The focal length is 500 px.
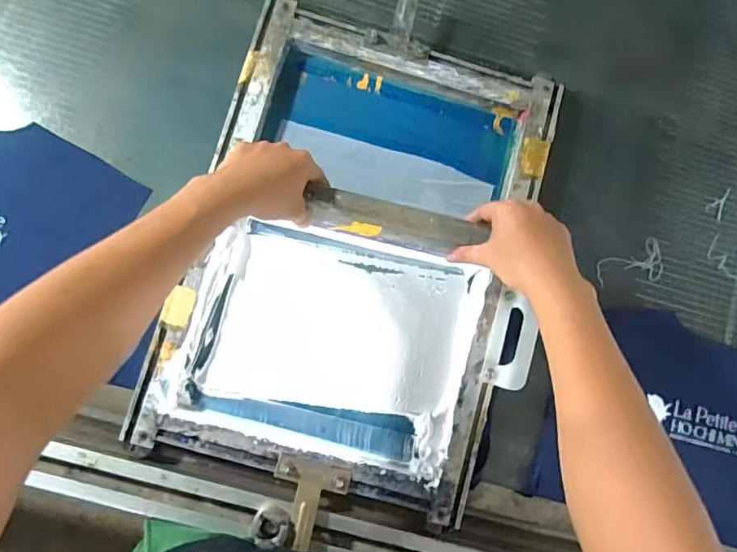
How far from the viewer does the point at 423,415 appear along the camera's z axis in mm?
609

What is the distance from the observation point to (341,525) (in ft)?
1.85

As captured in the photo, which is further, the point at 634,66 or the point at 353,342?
the point at 634,66

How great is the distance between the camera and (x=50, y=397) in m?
0.29

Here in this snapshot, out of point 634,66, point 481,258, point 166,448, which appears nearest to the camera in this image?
point 481,258

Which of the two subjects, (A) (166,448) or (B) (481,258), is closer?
(B) (481,258)

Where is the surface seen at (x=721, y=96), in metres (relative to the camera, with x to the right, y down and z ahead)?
(0.500, -0.255, 0.723)

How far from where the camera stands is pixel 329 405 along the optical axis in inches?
24.39

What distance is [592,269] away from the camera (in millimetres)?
674

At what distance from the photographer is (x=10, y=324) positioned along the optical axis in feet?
0.93

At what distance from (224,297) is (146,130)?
238 mm

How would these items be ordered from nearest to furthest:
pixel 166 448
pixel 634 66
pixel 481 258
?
pixel 481 258 < pixel 166 448 < pixel 634 66

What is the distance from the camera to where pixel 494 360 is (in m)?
0.60

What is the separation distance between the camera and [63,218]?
0.65 meters

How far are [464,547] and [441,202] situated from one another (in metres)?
0.42

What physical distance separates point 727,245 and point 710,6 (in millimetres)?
364

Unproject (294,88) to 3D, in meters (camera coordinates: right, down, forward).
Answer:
(-0.098, -0.246, 0.654)

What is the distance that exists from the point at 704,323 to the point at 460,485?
393 mm

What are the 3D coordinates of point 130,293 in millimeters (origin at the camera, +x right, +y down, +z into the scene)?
(-171, 12, 356)

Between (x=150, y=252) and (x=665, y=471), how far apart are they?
0.39 m

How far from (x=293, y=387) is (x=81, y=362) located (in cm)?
32.5

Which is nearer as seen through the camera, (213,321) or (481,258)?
(481,258)

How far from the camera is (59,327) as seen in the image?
0.31 metres
